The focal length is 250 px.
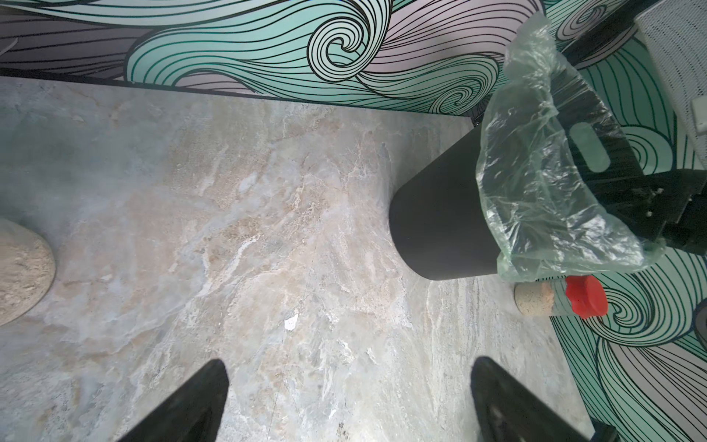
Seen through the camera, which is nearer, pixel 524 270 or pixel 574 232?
pixel 574 232

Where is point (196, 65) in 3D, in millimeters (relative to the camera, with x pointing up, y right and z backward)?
(198, -201, -328)

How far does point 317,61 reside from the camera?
379mm

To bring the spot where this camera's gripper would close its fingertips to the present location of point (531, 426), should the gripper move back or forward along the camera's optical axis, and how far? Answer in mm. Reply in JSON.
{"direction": "back", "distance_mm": 31}

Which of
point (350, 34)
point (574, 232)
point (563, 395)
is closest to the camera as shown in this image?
point (574, 232)

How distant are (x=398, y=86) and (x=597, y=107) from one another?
296 mm

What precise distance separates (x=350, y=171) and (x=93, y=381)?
1.225 ft

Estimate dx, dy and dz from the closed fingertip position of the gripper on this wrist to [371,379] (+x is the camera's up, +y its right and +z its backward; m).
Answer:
(-0.144, 0.030, -0.240)

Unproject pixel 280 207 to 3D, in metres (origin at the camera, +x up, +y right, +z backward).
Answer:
(0.024, -0.096, -0.345)

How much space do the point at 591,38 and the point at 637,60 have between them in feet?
0.28

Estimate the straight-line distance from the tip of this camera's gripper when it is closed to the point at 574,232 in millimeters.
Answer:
223

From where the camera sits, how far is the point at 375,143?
0.46m

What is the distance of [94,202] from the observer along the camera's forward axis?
0.26m

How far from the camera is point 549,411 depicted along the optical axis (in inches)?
2.61

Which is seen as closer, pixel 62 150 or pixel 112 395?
pixel 112 395

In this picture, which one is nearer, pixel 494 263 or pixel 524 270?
pixel 524 270

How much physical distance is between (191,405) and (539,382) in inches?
25.00

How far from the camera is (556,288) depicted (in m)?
0.46

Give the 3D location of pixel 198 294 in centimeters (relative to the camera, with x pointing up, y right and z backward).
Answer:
(-7.1, -16.7, -27.5)

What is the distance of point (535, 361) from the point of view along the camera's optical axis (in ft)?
1.62

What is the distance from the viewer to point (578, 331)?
0.58 m

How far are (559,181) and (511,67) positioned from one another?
0.362 feet

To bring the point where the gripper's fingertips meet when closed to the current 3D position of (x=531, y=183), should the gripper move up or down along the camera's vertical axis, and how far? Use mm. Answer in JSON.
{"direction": "up", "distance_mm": 85}

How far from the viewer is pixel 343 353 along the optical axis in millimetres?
329

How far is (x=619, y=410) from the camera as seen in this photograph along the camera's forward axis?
545mm

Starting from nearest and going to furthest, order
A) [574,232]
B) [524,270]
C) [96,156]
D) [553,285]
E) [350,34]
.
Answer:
[574,232] < [524,270] < [96,156] < [350,34] < [553,285]

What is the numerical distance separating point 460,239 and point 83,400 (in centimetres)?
40.1
